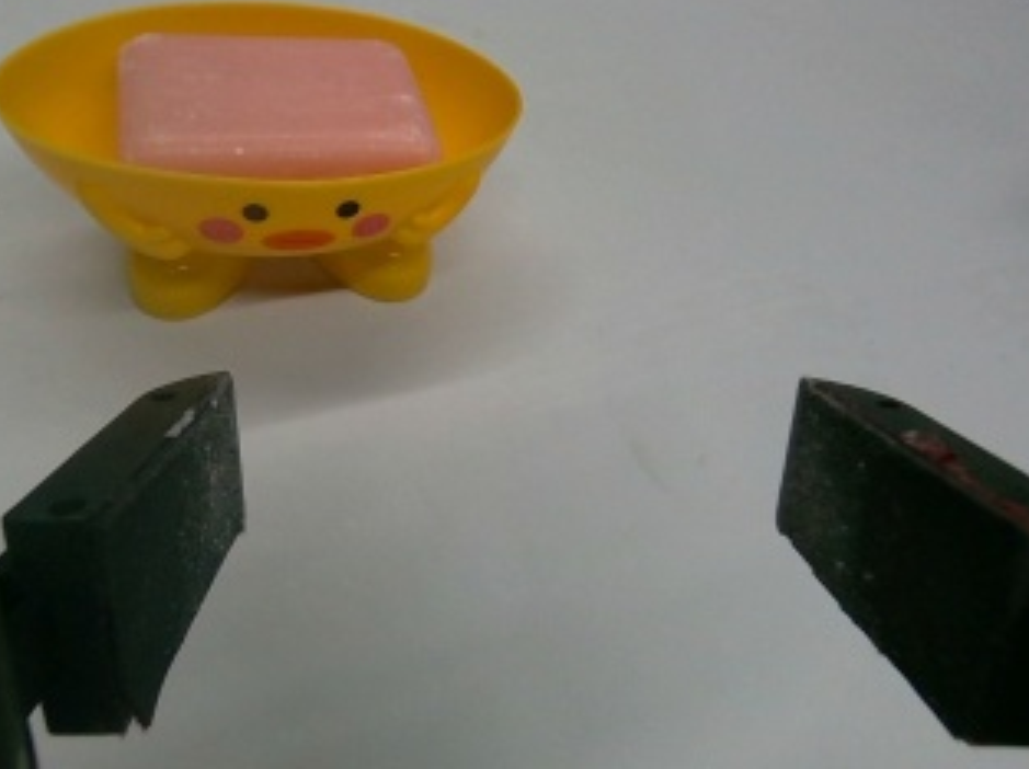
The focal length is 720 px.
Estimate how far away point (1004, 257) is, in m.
0.291
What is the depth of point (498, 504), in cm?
18.3
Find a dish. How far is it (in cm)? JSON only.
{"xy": [251, 205], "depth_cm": 15.8}
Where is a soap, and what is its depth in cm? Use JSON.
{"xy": [267, 106], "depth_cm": 17.2}
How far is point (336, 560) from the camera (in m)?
0.167
